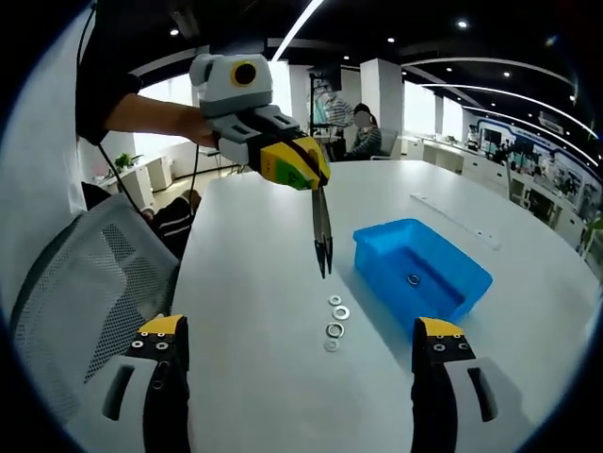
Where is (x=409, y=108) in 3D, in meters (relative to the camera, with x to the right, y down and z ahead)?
(2.720, -3.129, 3.844)

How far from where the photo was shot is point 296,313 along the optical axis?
0.208m

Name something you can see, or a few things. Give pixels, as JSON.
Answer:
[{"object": "grey mesh chair", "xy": [84, 284]}]

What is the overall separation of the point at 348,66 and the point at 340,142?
298.1cm

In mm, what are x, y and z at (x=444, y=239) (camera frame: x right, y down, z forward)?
(196, 12, 226)

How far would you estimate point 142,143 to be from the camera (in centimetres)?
306.3

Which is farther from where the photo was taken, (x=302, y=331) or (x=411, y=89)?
(x=411, y=89)

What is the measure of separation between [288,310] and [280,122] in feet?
0.651

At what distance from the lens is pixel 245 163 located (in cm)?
15.7

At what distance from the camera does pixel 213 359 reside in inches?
6.04

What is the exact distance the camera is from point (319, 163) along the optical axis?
0.459 ft

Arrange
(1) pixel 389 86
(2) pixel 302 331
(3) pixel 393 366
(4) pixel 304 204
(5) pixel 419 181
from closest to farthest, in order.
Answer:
(3) pixel 393 366 < (2) pixel 302 331 < (4) pixel 304 204 < (5) pixel 419 181 < (1) pixel 389 86

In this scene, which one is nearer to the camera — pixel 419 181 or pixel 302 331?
pixel 302 331

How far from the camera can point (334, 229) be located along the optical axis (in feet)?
1.184

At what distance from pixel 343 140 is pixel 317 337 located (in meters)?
2.654

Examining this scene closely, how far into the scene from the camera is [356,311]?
20.5 cm

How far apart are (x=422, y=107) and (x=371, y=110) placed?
1945mm

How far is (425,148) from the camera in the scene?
97.77 inches
